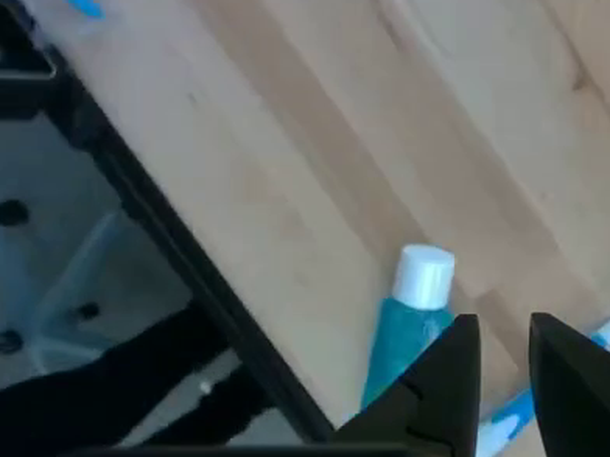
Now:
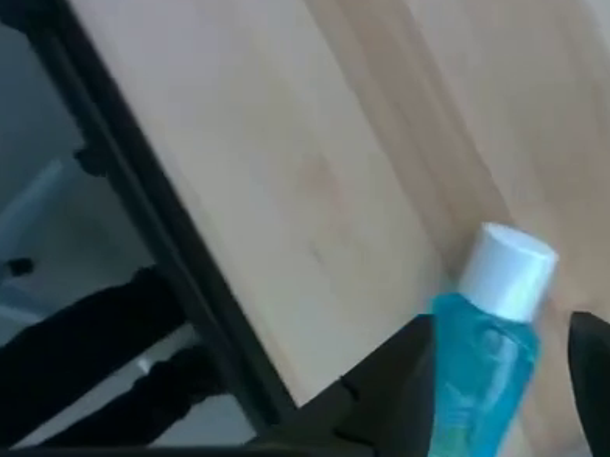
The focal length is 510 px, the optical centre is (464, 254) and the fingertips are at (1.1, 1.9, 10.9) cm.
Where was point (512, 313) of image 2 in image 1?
[431, 305]
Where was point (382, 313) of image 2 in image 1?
[349, 315]
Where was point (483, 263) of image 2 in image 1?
[407, 276]
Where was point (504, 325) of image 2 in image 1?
[427, 314]
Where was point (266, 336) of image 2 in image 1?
[280, 345]
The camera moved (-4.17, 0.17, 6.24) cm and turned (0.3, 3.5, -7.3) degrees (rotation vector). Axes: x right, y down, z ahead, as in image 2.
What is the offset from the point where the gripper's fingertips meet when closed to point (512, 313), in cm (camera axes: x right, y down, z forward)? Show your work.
In image 1: (431, 305)
Lens distortion: small
Corrected for the turn = (431, 305) rotated by (-0.3, -3.5, 7.3) degrees = (393, 301)
Shift in x = 393 − 512 = -119 px
Pixels from centre = 393 − 464 = -71 px
Depth = (focal length × move right − pixels from centre × move ahead) ÷ shift = (510 × (-4.17) − (-71) × 6.24) ÷ (-119) = (-2126.7 − (-443.04)) ÷ (-119) = -1683.66 ÷ (-119) = 14.1 cm
Right of the camera = (x − centre x) × depth ÷ focal length = (512 − 464) × 14.1 ÷ 510 = 1.3 cm
Down from the camera = (y − centre y) × depth ÷ focal length = (313 − 254) × 14.1 ÷ 510 = 1.6 cm
Offset = (right, down, depth) − fingertips = (1.3, 1.6, 14.1) − (1.1, 1.9, 10.9) = (0.2, -0.3, 3.2) cm
Would the fingertips close on that exact spot? no
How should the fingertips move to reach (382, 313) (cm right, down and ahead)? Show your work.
In image 1: (349, 315)
Lens distortion: small
Corrected for the turn = (349, 315) rotated by (-0.3, -3.5, 7.3) degrees = (309, 301)
Shift in x = 309 − 382 = -73 px
Pixels from centre = 309 − 464 = -155 px
Depth = (focal length × move right − pixels from centre × move ahead) ÷ shift = (510 × (-4.17) − (-155) × 6.24) ÷ (-73) = (-2126.7 − (-967.2)) ÷ (-73) = -1159.5 ÷ (-73) = 15.9 cm
Right of the camera = (x − centre x) × depth ÷ focal length = (382 − 464) × 15.9 ÷ 510 = -2.6 cm
Down from the camera = (y − centre y) × depth ÷ focal length = (313 − 254) × 15.9 ÷ 510 = 1.8 cm
Offset = (right, down, depth) − fingertips = (-2.6, 1.8, 15.9) − (1.1, 1.9, 10.9) = (-3.7, -0.1, 5.0) cm
Would the fingertips close on that exact spot? no
